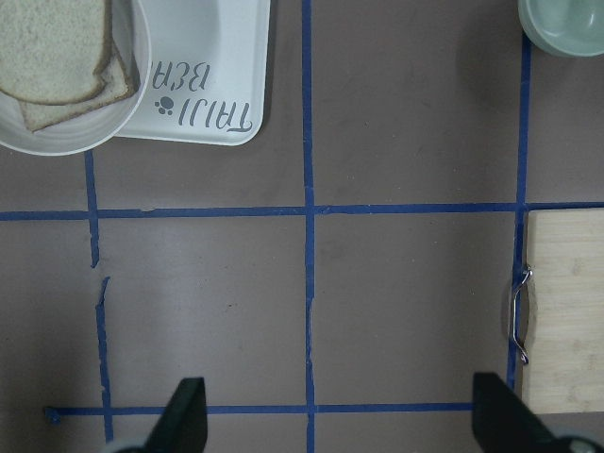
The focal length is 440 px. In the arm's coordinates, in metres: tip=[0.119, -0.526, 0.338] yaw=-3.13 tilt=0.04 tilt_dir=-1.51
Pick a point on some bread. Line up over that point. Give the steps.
Bread: pixel (55, 41)
Spot straight below the gripper: (316, 257)
Gap right in the picture ≈ -0.238 m
Gap up in the picture ≈ 0.218 m
Picture right, in the arm's axes = (cos(yaw), sin(yaw)) = (cos(-3.13), sin(-3.13)) = (-1.000, -0.012)
Picture up, in the arm's axes = (-sin(yaw), cos(yaw)) = (0.012, -1.000)
Move = gap right * picture right + gap up * picture up = -0.238 * (-1.000, -0.012) + 0.218 * (0.012, -1.000) = (0.241, -0.215) m
Target = tip + move = (0.119, -0.526) + (0.241, -0.215) = (0.360, -0.741) m
Length of the move = sqrt(0.241^2 + (-0.215)^2) = 0.323 m
Lined up before moving (within 0.02 m)? 0.323 >= 0.02, so no
